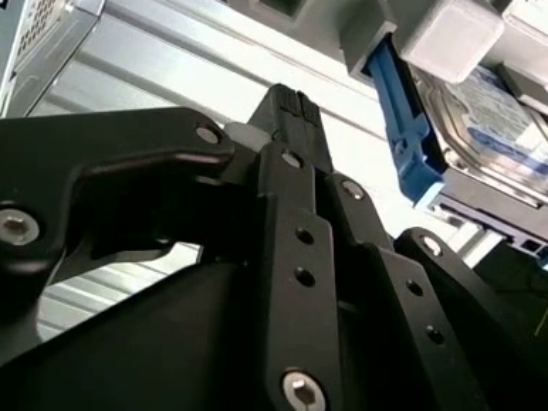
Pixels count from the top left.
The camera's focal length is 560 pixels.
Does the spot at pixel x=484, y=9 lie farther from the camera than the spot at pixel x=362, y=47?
no
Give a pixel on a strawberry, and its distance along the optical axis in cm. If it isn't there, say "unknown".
unknown
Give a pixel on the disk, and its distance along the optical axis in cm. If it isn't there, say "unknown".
x=507, y=126, 27.8 cm
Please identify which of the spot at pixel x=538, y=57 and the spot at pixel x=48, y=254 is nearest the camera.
the spot at pixel x=48, y=254
